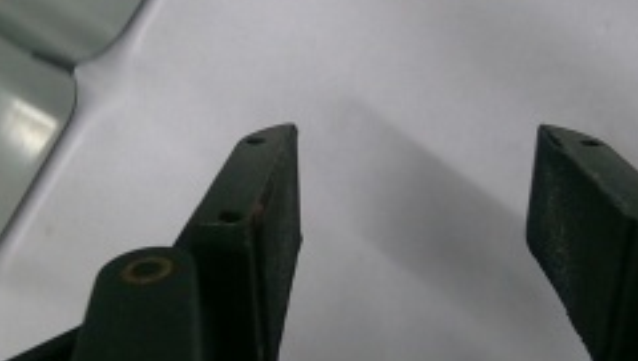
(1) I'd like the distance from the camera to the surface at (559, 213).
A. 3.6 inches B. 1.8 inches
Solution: A.
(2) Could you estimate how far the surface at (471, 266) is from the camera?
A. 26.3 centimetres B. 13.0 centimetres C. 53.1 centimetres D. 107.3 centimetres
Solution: B.
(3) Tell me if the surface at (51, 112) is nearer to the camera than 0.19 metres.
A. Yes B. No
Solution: A.
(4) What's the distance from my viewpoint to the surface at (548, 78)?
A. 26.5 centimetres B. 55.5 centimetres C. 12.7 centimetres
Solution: C.
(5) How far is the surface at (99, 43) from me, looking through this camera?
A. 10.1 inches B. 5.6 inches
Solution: B.
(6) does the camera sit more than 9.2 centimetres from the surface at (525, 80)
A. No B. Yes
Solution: B.
